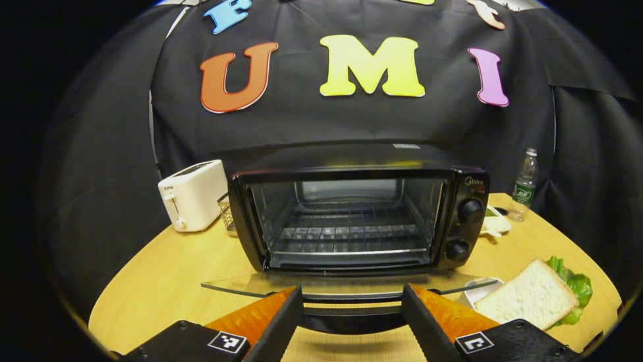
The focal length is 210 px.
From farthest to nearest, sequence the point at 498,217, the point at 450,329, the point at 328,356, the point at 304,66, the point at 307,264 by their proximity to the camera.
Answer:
the point at 304,66
the point at 498,217
the point at 307,264
the point at 328,356
the point at 450,329

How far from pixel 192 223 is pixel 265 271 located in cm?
29.4

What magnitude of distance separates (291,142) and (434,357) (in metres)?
0.666

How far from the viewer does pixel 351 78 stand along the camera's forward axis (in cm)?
59.7

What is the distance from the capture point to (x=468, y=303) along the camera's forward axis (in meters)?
0.168

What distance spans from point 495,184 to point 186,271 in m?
1.036

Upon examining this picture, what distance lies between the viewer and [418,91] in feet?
1.908

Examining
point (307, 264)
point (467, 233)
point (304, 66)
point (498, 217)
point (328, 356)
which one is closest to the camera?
point (328, 356)

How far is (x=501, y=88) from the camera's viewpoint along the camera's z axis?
1.650 feet

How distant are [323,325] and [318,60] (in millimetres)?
742

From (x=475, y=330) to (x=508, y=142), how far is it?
87.3 cm

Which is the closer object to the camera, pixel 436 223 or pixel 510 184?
pixel 436 223

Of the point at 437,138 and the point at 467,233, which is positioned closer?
the point at 467,233

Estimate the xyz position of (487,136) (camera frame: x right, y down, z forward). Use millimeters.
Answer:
(592, -214, 579)

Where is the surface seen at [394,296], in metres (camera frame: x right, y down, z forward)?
(0.054, 0.100, 0.131)

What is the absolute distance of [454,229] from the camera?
0.769ft

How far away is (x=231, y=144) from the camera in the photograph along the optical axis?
2.219 ft

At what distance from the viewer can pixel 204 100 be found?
642 mm

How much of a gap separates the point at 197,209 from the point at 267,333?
48.6cm

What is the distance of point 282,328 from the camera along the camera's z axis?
9.1 centimetres

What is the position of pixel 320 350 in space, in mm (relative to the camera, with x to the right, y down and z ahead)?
(-13, 232, 178)

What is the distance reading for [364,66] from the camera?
22.91 inches

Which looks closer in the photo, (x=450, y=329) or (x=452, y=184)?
(x=450, y=329)
